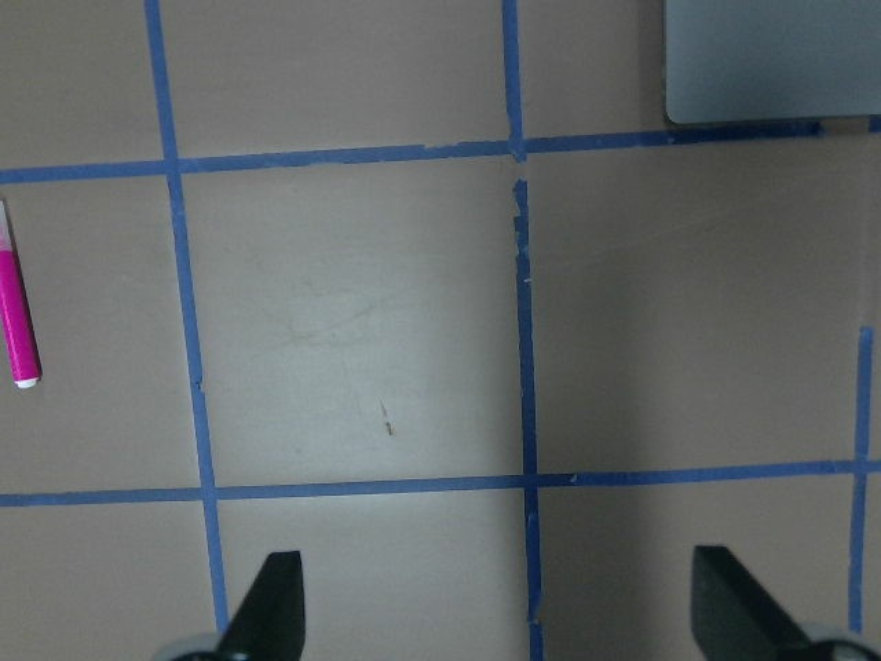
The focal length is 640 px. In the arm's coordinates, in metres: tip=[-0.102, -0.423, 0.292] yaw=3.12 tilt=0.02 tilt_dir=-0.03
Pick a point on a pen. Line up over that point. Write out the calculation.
Pen: pixel (14, 306)
Spot straight below the gripper: (471, 364)
Error right in the picture ≈ -0.325 m
Error up in the picture ≈ 0.050 m
Picture right, in the arm's axes = (cos(yaw), sin(yaw)) = (cos(3.12), sin(3.12)) = (-1.000, 0.022)
Picture up, in the arm's axes = (-sin(yaw), cos(yaw)) = (-0.022, -1.000)
Move = error right · picture right + error up · picture up = -0.325 · (-1.000, 0.022) + 0.050 · (-0.022, -1.000) = (0.324, -0.057) m
New position = tip + move = (-0.102, -0.423) + (0.324, -0.057) = (0.222, -0.480) m
Distance to move = √(0.324² + (-0.057)²) = 0.329 m
Lined up to begin with (within 0.02 m)? 0.329 ≥ 0.02, so no
